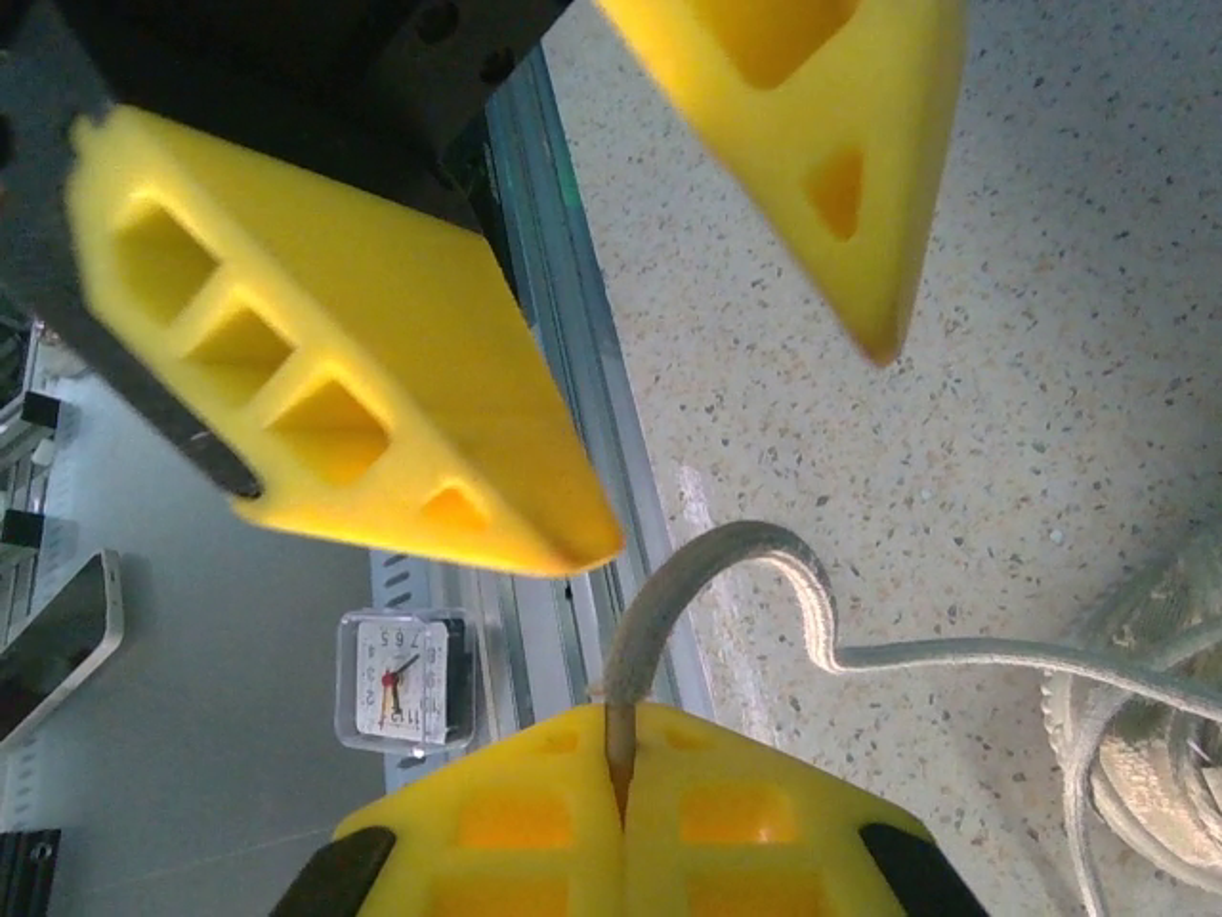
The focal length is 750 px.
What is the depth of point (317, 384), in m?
0.074
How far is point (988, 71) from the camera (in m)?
0.288
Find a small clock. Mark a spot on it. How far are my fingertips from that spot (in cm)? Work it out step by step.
Where the fingertips would meet: pixel (624, 744), depth ≈ 9.3 cm
Small clock: pixel (405, 673), depth ≈ 32.8 cm
Forward = object depth − fingertip depth = 32.8 − 9.3 = 23.5 cm
Right of the fingertips ≈ -9.3 cm
Down from the fingertips ≈ 5.7 cm
Total distance = √(forward² + right² + down²) = √(23.5² + (-9.3)² + 5.7²) = 25.9 cm
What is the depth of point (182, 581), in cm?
48.6
